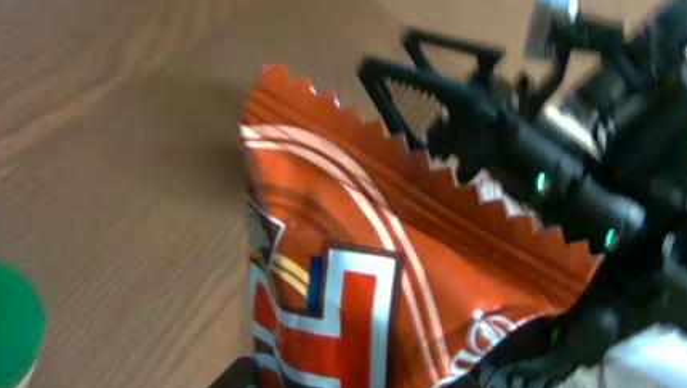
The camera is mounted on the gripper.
Tell me the distance from the viewpoint to the spot at (341,222). About 80 mm
Range to the spot at (111,348)? About 317 mm
Depth of the spot at (551,161) from the viewer? About 329 mm
For this image, is the spot at (598,186) less than 200 mm away from the camera? Write 1 for yes and 0 for no. 0
Tell me how far into the scene the spot at (503,140) sits, measured from the camera. About 322 mm
Between the spot at (503,140) and the spot at (205,334), how far is it? About 236 mm
From the viewpoint of this shot, is the spot at (148,274) under 200 mm away? Write 1 for yes and 0 for no. 0
